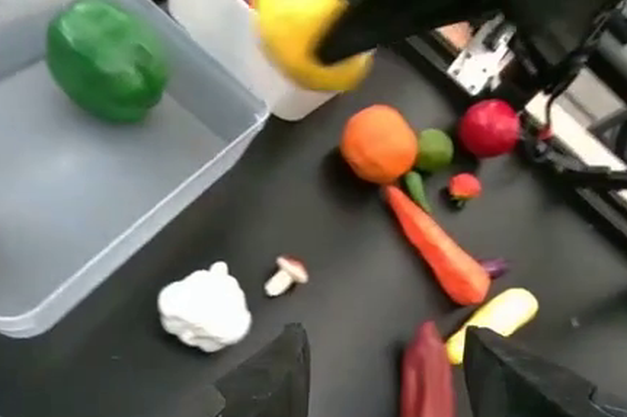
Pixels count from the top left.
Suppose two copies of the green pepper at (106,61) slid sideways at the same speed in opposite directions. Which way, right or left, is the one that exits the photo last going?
right
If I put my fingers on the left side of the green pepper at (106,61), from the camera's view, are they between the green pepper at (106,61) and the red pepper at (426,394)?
no
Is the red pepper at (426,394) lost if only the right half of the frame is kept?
no
